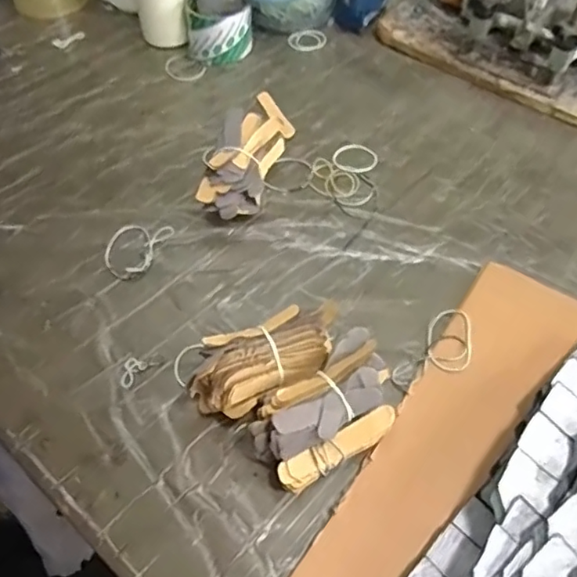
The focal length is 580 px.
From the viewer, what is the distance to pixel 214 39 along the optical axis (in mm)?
721

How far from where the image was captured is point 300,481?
41.3 centimetres

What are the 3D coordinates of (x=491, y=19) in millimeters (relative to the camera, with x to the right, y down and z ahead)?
(235, -312, 688)

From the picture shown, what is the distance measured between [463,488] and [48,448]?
1.011 ft

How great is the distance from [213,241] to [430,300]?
21.4cm

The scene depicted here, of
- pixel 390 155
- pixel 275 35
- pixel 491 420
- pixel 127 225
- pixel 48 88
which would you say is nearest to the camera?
pixel 491 420

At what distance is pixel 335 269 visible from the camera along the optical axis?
0.550m

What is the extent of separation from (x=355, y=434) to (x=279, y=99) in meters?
0.447

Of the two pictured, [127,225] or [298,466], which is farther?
[127,225]

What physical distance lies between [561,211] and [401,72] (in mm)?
282

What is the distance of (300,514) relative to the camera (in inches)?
16.25

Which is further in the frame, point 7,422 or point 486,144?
point 486,144

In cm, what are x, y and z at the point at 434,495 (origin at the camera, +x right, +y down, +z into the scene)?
(10.5, 14.8, 41.4)

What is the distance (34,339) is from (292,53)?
495 mm

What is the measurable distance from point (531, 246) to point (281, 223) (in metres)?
0.244

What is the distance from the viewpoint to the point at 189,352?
49.4 centimetres

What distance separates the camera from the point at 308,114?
2.291 ft

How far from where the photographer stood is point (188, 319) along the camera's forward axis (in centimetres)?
51.5

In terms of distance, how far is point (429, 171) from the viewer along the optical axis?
2.069ft

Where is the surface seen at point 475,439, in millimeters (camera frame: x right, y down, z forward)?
(141, 114, 438)

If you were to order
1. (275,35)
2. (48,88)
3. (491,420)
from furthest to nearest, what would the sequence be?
(275,35), (48,88), (491,420)

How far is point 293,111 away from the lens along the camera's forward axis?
2.299 feet

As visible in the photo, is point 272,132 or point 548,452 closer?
point 548,452
